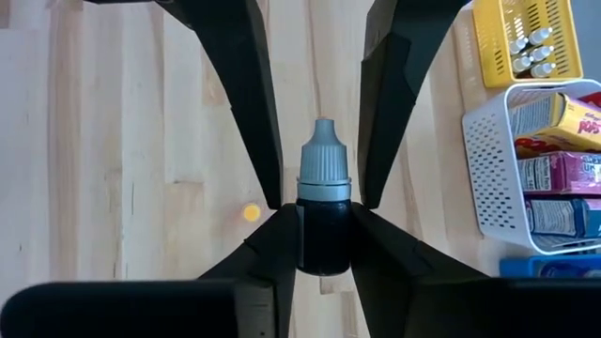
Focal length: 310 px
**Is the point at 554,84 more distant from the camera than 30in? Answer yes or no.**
No.

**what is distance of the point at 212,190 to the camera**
0.358m.

